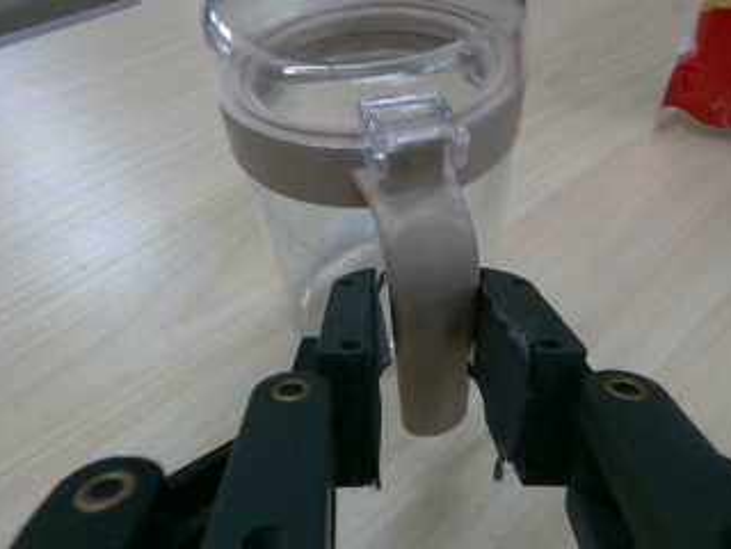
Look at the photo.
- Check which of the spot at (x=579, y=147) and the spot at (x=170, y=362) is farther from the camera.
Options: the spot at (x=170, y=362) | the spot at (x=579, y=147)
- the spot at (x=579, y=147)
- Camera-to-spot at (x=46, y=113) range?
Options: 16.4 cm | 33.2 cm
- 33.2 cm
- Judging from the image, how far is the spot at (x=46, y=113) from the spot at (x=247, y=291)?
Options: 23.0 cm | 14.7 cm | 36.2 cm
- 23.0 cm
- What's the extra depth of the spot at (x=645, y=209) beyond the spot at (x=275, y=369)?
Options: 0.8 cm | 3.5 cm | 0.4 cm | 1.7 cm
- 3.5 cm
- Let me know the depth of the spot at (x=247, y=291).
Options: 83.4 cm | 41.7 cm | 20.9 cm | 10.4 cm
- 20.9 cm
